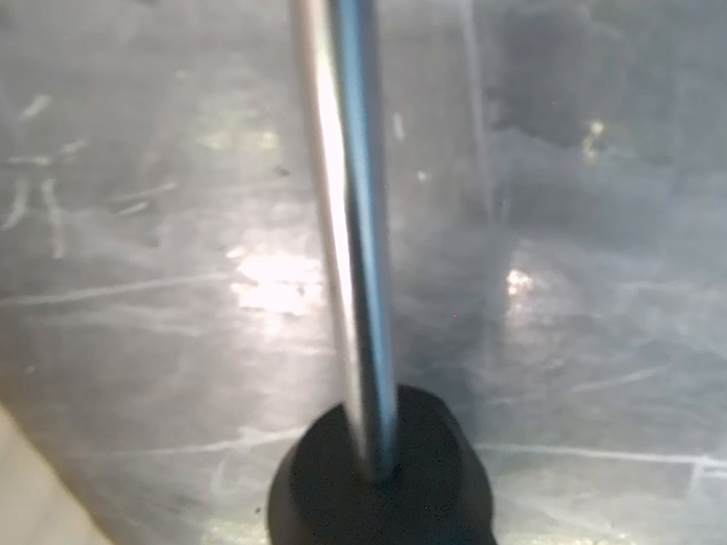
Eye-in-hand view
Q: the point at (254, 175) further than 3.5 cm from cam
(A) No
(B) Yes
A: B
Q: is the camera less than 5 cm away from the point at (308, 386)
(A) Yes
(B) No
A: B
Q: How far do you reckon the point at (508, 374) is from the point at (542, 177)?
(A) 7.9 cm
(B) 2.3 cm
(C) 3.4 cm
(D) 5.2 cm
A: C
